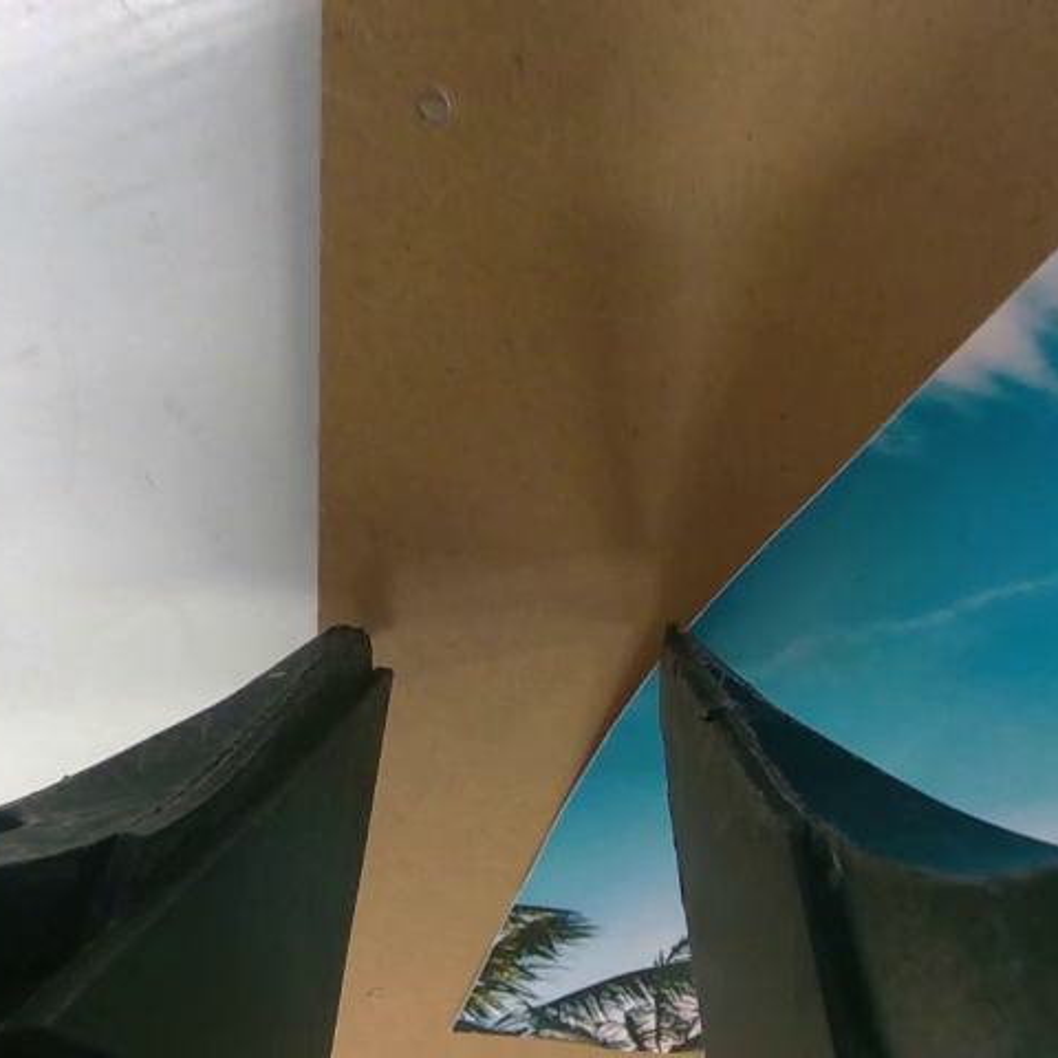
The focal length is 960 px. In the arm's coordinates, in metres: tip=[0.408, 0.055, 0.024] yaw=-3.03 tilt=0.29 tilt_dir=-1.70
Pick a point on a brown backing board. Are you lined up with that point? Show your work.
Brown backing board: at (728, 197)
Going straight down, the gripper lands at: (511, 621)
Error right in the image ≈ 0.028 m
Error up in the image ≈ 0.067 m
Image right, in the arm's axes = (cos(yaw), sin(yaw)) = (cos(-3.03), sin(-3.03)) = (-0.994, -0.111)
Image up, in the arm's axes = (-sin(yaw), cos(yaw)) = (0.111, -0.994)
Move = error right × image right + error up × image up = 0.028 × (-0.994, -0.111) + 0.067 × (0.111, -0.994) = (-0.020, -0.070) m
Goal = tip + move = (0.408, 0.055) + (-0.020, -0.070) = (0.388, -0.015) m
Length of the move = √((-0.020)² + (-0.070)²) = 0.073 m
Lined up (within 0.02 m)? 0.073 ≥ 0.02, so no
